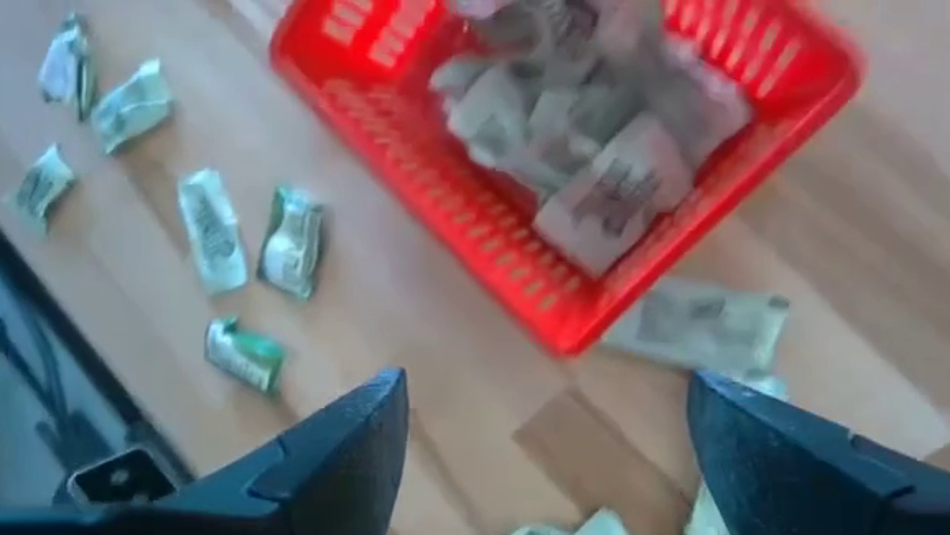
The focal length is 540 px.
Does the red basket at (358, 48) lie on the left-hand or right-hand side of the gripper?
left
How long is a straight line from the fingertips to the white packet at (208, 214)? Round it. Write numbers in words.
twenty-five centimetres
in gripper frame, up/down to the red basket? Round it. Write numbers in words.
seven centimetres up
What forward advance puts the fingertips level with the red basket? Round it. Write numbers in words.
thirteen centimetres
